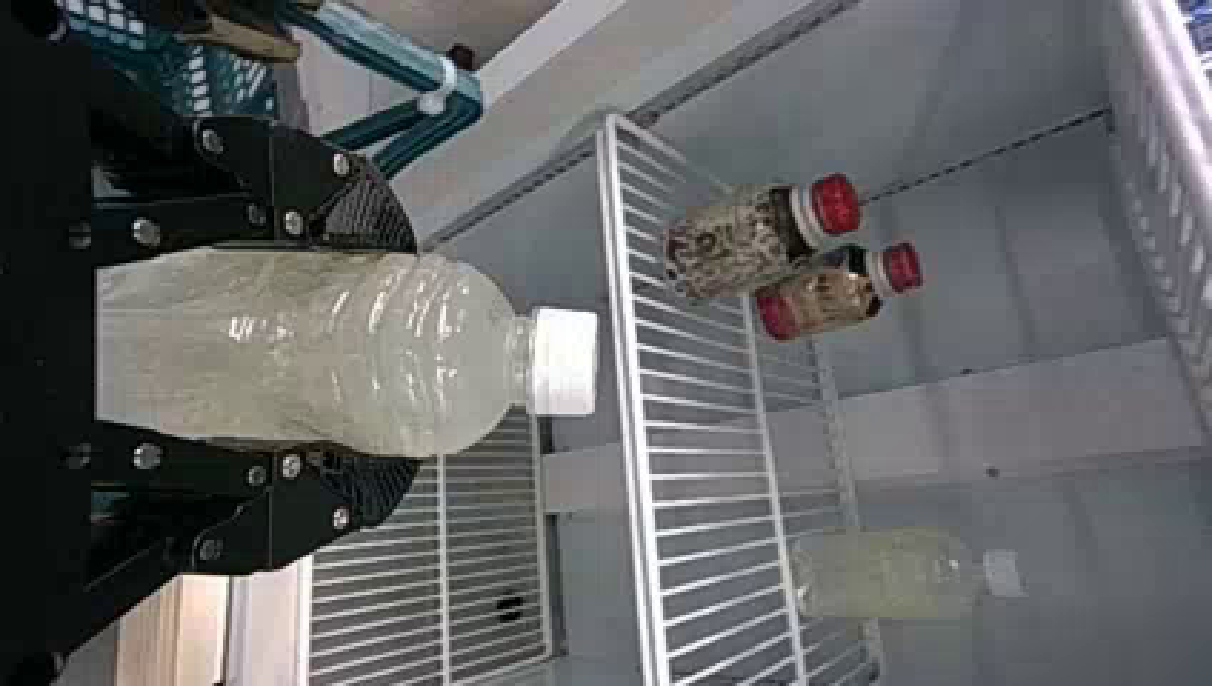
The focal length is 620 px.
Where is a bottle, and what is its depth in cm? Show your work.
Position in the image: (364, 350)
Edge pixels: (345, 443), (350, 254)
Apparent size = sqrt((350 - 345)^2 + (443 - 254)^2) = 189 px
Real size ≈ 4.5 cm
Depth = focal length * real size / apparent size = 620 * 4.5 / 189 = 14.8 cm
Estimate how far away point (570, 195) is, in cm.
57.6
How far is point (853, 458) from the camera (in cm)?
61.9
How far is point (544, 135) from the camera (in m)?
0.479
